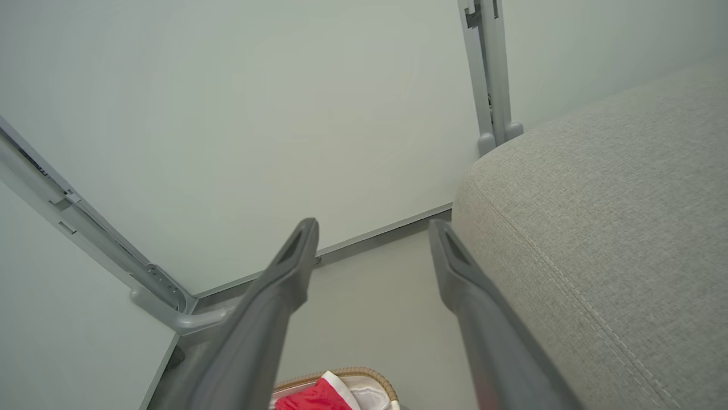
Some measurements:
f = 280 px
Tell me how far into the scene point 61,267 sits, measured from the camera.
A) 21.8 inches
B) 44.6 inches
C) 186.8 inches
D) 91.3 inches
Answer: A)
Determine whether point 437,90 is positioned at a distance of less than 50 inches from the camera.
A) No
B) Yes
Answer: B)
Next: point 631,84 or point 574,149, which is closer to the camera?
A) point 574,149
B) point 631,84
Answer: A)
What depth does the camera see point 434,117 at?
A) 12.9 inches
B) 25.7 inches
C) 101.2 inches
D) 51.0 inches
Answer: B)
Seen from the camera, which is farther off, point 390,359 or point 170,270?
A) point 390,359
B) point 170,270
Answer: B)
Roughly how far is point 390,359 from point 434,117 in the actual scene?
A) 213.3 inches
B) 99.1 inches
C) 21.4 inches
D) 46.0 inches
Answer: C)
